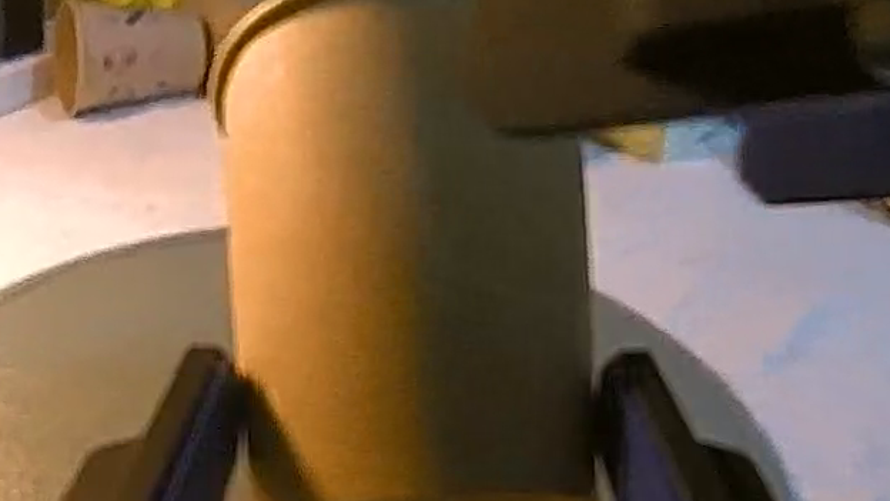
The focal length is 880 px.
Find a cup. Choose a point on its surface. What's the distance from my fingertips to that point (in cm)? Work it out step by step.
Where the fingertips would meet: at (409, 385), depth ≈ 13.1 cm
Cup: at (402, 231), depth ≈ 11.5 cm
Forward = object depth - fingertip depth = 11.5 - 13.1 = -1.6 cm
Right of the fingertips ≈ -0.1 cm
Down from the fingertips ≈ -2.5 cm
Total distance = sqrt(forward^2 + right^2 + down^2) = sqrt((-1.6)^2 + (-0.1)^2 + (-2.5)^2) = 3.0 cm
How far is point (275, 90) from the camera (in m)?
0.133
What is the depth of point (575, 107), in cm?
8.9
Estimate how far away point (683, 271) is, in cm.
39.1
